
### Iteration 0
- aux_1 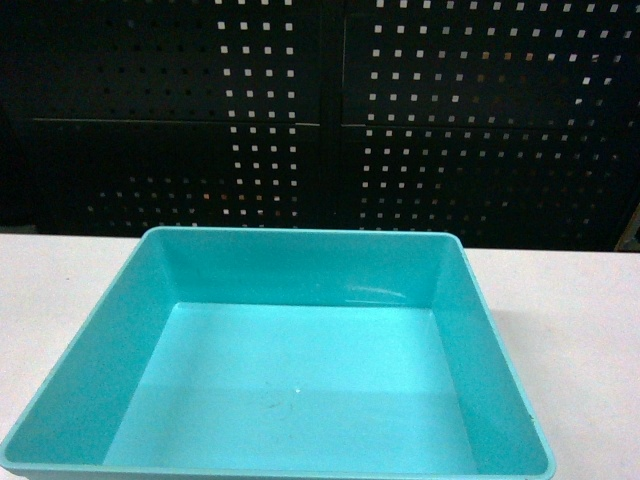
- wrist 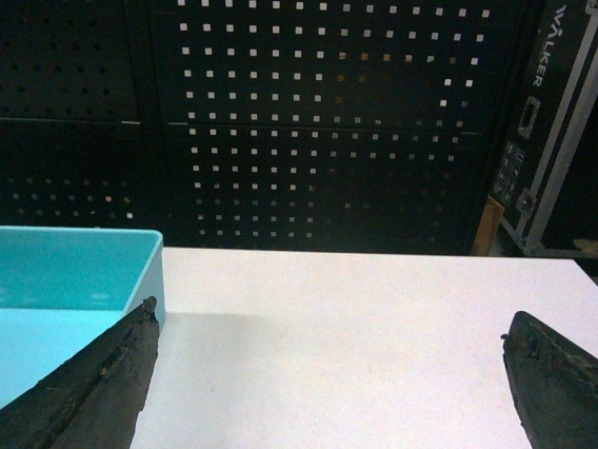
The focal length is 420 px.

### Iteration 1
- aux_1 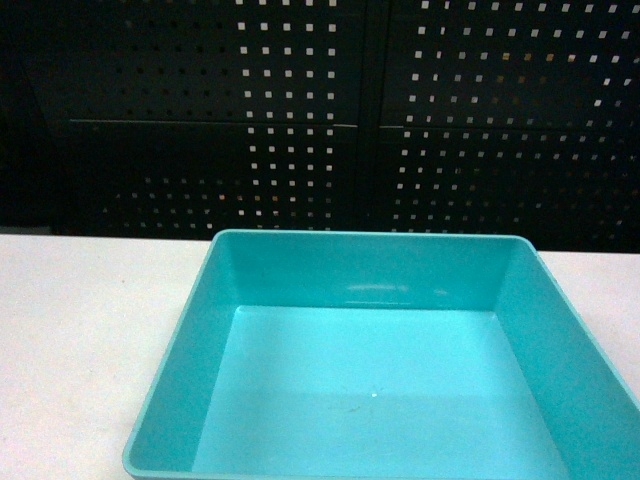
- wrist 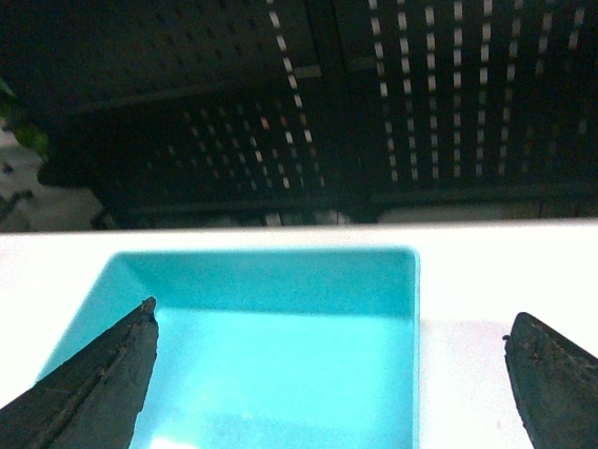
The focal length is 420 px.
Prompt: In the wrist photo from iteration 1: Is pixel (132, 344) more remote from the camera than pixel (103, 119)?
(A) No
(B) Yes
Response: (A)

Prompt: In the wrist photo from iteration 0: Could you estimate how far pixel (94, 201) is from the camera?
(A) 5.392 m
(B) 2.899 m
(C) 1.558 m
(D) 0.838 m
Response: (D)

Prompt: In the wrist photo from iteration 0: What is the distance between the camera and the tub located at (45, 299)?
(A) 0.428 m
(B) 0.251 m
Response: (A)

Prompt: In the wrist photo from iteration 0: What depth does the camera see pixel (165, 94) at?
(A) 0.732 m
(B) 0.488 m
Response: (A)

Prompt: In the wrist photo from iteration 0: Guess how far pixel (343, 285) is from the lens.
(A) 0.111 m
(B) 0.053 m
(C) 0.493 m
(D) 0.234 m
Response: (C)

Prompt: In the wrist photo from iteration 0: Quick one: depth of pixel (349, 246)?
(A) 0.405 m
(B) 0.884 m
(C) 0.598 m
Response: (B)

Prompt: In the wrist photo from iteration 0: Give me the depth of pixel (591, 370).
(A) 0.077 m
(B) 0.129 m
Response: (A)

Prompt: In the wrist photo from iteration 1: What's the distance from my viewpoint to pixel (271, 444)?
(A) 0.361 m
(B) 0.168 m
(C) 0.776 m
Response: (A)

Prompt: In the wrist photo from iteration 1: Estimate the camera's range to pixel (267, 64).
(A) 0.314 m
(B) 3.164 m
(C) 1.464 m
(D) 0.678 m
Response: (D)

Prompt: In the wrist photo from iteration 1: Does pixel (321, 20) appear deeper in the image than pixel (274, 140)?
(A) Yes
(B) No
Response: (B)

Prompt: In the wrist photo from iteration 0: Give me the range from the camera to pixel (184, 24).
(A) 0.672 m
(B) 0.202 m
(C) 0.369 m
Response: (A)

